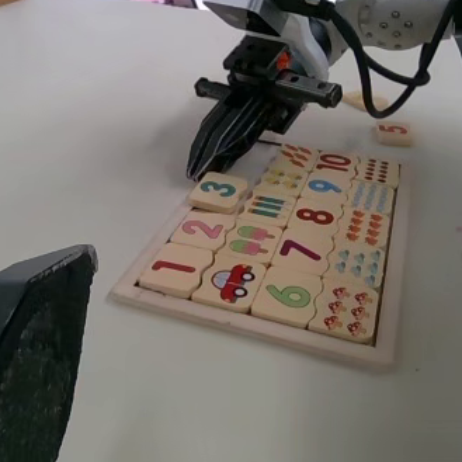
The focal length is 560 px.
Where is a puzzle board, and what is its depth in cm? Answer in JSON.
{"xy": [288, 259], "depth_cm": 28.6}
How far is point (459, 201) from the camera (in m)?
0.353
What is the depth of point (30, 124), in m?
0.426
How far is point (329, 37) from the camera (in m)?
0.390
